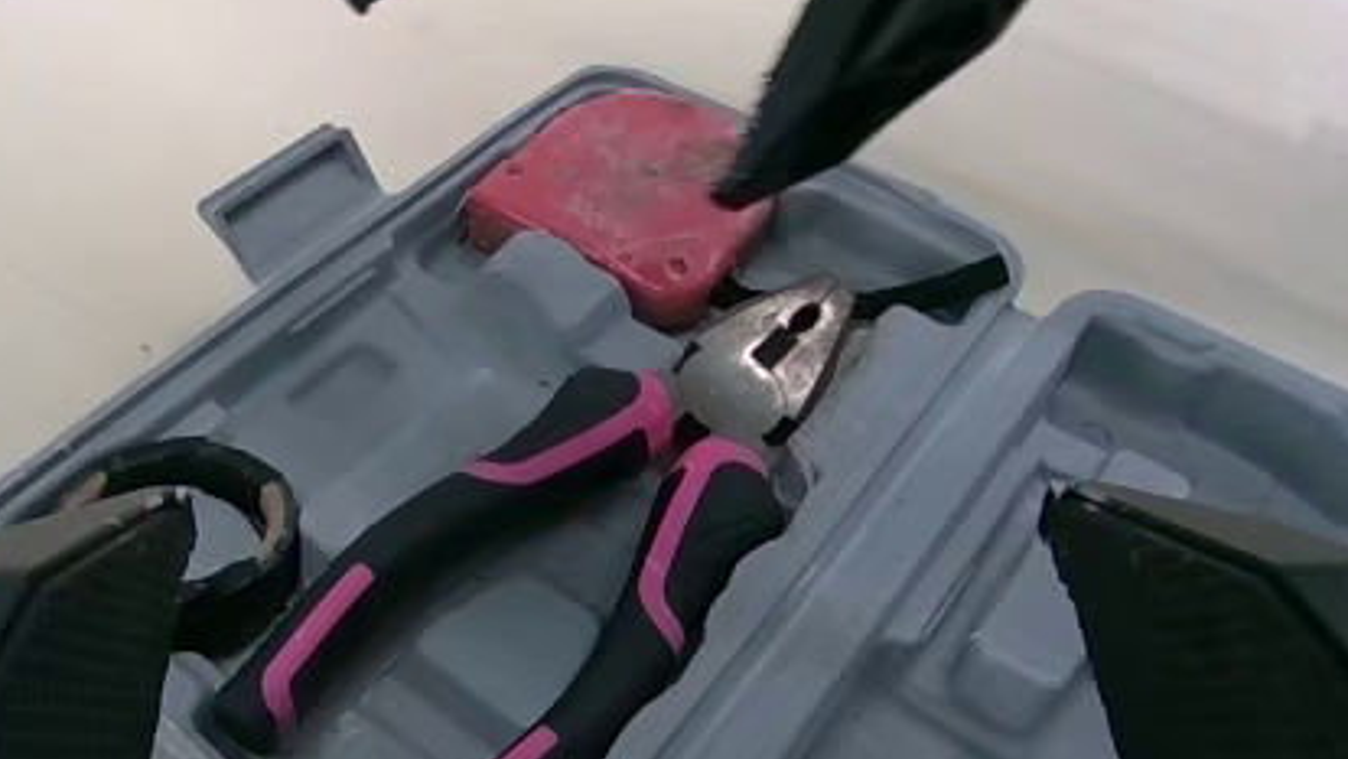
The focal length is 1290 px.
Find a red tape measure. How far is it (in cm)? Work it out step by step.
Location: (610, 193)
Edge pixels: (524, 145), (751, 243)
Apparent size = √((751 − 524)² + (243 − 145)²) = 247 px
True size ≈ 5.7 cm
Depth = focal length × true size ÷ apparent size = 1290 × 5.7 ÷ 247 = 29.8 cm
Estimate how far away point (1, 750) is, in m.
0.067
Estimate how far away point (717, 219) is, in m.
0.279
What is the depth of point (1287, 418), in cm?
24.7
